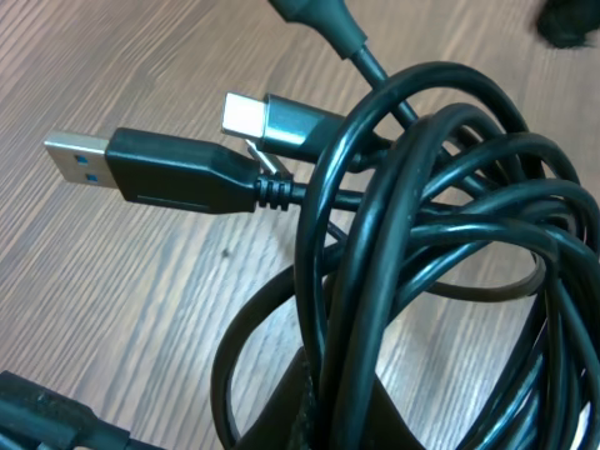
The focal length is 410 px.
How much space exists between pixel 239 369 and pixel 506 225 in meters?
0.220

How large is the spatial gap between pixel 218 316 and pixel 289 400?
21.1 centimetres

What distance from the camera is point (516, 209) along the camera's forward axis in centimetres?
8.0

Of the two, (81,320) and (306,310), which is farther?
(81,320)

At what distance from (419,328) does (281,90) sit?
212 mm

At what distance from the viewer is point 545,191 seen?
80mm

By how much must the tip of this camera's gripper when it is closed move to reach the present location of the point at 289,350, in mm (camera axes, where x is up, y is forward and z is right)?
(-46, 165, -14)

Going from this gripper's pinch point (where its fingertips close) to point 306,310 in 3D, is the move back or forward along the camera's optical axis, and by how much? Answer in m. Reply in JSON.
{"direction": "back", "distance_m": 0.023}

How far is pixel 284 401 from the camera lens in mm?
67

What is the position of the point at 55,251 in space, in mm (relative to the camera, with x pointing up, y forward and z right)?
(-18, 293, -166)

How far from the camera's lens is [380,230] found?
0.060m

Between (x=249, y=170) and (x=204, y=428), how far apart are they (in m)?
0.217

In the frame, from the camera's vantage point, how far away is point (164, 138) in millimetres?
79

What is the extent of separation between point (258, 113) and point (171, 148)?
18mm

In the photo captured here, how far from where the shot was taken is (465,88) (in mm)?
79

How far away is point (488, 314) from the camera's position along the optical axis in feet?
0.850

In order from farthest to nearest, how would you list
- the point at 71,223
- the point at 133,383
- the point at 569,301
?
the point at 71,223 > the point at 133,383 > the point at 569,301

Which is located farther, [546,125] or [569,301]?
[546,125]

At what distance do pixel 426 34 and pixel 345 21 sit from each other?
0.319m

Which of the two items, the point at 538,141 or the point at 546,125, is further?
the point at 546,125

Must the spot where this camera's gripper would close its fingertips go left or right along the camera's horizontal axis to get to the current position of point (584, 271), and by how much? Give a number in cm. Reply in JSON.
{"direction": "right", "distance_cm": 5.9}

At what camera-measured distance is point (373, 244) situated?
6.1 centimetres

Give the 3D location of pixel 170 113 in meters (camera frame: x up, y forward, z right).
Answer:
(0.088, 0.330, -0.100)

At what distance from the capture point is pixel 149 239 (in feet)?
0.960

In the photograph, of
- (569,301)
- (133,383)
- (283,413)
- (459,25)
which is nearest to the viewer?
(283,413)

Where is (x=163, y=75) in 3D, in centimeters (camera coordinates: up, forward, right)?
(12.2, 34.3, -11.1)

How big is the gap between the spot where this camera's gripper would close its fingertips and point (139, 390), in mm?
205
